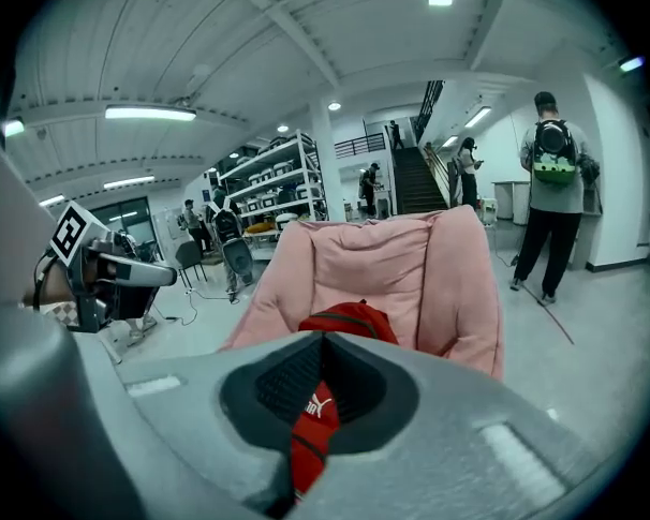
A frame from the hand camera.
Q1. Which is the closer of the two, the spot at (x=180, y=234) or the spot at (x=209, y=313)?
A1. I'd say the spot at (x=209, y=313).

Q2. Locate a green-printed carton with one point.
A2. I can't spot any green-printed carton.

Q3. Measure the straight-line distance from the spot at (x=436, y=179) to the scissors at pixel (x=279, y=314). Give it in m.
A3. I don't see the scissors anywhere in the frame.

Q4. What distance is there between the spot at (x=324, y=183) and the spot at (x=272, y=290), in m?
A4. Looks like 2.375 m.

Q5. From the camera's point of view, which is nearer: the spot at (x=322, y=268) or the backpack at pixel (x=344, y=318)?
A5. Should be the backpack at pixel (x=344, y=318).

